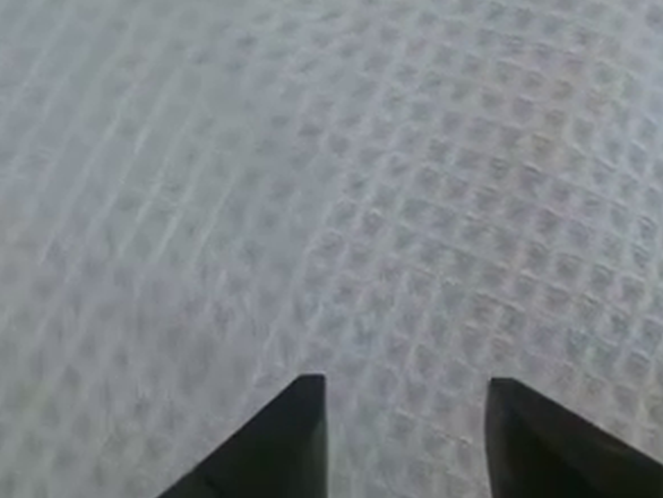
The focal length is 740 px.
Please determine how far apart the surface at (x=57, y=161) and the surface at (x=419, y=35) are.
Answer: 86 millimetres
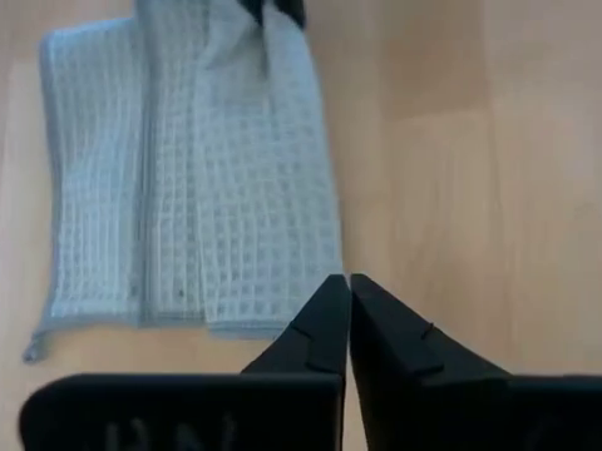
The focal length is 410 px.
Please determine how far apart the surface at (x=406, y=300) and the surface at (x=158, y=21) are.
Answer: 204 millimetres
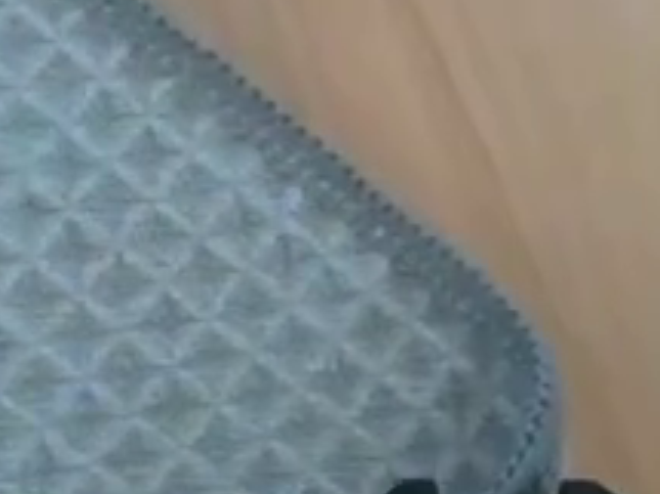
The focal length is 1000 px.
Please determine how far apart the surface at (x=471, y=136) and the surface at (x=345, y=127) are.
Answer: 16 millimetres
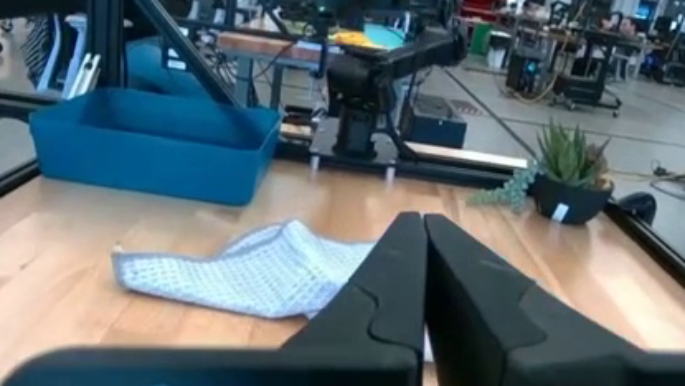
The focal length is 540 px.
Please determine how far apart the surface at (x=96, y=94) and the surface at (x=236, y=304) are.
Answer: 428 millimetres
